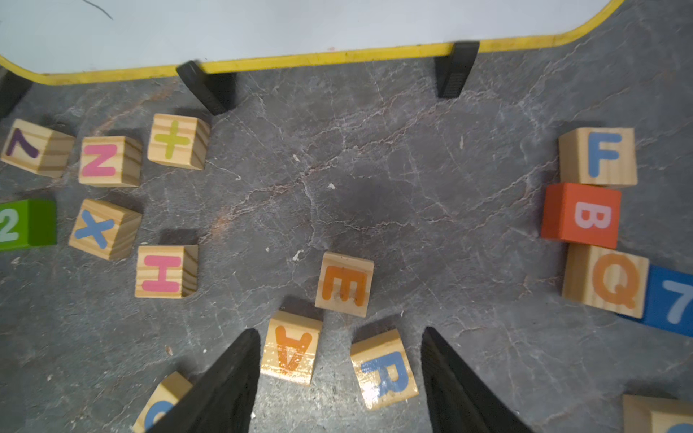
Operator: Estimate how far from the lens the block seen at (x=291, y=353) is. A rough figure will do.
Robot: ~139 millimetres.
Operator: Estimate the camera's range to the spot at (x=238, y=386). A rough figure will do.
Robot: ~72 millimetres.
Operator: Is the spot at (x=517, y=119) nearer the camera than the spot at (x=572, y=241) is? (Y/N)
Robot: N.
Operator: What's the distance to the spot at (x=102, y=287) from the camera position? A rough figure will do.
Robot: ~166 millimetres.
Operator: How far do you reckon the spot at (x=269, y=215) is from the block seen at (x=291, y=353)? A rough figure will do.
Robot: ~79 millimetres.
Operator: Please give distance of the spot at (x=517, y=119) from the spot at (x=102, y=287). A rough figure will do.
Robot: ~296 millimetres.
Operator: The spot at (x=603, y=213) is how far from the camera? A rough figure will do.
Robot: ~132 millimetres.
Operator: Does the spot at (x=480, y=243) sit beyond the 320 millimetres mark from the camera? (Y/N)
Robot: N.
